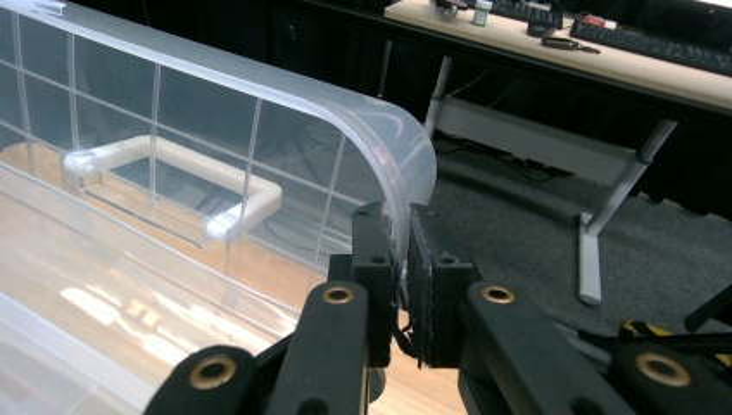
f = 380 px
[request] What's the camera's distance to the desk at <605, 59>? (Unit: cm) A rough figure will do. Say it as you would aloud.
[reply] Ninety-two centimetres.
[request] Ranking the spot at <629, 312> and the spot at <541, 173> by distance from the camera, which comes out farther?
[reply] The spot at <541, 173>.
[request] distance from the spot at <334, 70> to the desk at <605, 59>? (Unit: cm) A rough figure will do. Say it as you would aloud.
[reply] One hundred thirty centimetres.
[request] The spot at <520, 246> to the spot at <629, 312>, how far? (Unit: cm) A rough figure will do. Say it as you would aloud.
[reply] Forty-one centimetres.
